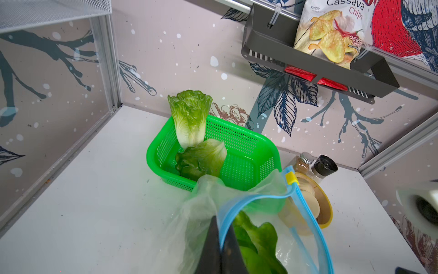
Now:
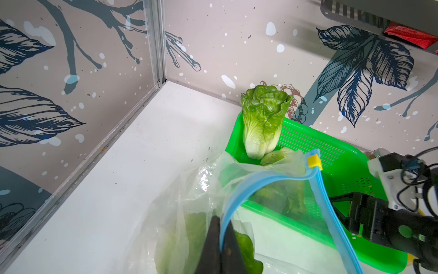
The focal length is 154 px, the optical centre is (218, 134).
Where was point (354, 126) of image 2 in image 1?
[290, 135]
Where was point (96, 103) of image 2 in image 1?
[39, 133]
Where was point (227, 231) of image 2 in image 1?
on the gripper
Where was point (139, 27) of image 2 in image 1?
[90, 57]
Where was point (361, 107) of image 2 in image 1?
[292, 120]
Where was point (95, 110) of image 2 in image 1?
[37, 141]
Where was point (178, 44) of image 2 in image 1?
[133, 72]
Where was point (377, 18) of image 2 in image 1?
[278, 60]
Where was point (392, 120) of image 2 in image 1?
[314, 129]
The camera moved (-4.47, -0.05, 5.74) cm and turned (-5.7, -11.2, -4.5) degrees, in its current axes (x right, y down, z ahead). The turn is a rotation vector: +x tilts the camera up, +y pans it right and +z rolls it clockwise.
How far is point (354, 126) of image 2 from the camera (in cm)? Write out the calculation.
Match in image 1: (290, 135)
Lens distortion: small
Without the rotation = (290, 135) rotated by (5.7, 11.2, 4.5) degrees = (331, 126)
Parallax in x = 331 - 354 = -23 px
Pixels from centre = 331 - 218 = 113 px
Depth = (focal length × move right - pixels from centre × move ahead) / parallax = (154 × (-4.47) - 113 × 5.74) / (-23) = (-688.38 - 648.62) / (-23) = -1337 / (-23) = 58.1 cm
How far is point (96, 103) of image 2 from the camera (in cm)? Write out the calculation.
Match in image 1: (39, 133)
Lens distortion: small
Without the rotation = (39, 133) rotated by (5.7, 11.2, 4.5) degrees = (97, 108)
Parallax in y = 108 - 103 = 5 px, too small to triangulate
Estimated depth ≈ 39.5 cm
